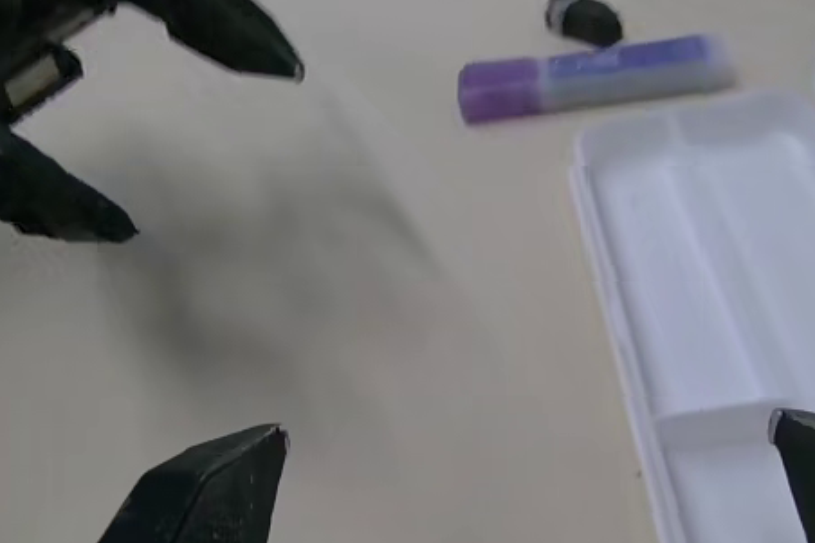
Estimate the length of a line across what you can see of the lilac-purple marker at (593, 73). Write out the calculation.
True size ≈ 2.3 cm
Edges: (591, 51), (598, 104)
Size in pixels = √((598 - 591)² + (104 - 51)²) = 53 px
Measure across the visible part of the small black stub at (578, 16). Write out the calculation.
True size ≈ 3.8 cm
Edges: (548, 8), (620, 29)
Size in pixels = √((620 - 548)² + (29 - 8)²) = 75 px
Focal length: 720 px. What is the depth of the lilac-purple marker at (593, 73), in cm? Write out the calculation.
Distance from the camera = focal length × true size / size in pixels = 720 × 2.3 / 53 = 31.2 cm
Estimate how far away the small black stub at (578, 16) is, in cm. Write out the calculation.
Distance from the camera = focal length × true size / size in pixels = 720 × 3.8 / 75 = 36.5 cm
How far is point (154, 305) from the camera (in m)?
0.272
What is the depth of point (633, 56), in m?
0.305
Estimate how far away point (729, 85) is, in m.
0.306
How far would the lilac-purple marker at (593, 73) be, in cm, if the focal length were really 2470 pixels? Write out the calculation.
Distance from the camera = focal length × true size / size in pixels = 2470 × 2.3 / 53 = 107.2 cm
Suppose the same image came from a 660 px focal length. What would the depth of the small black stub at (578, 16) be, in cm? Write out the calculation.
Distance from the camera = focal length × true size / size in pixels = 660 × 3.8 / 75 = 33.4 cm
